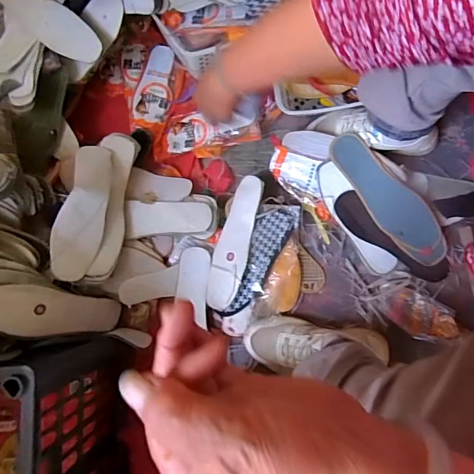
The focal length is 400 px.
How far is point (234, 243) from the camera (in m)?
0.701
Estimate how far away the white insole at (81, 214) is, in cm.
63.5
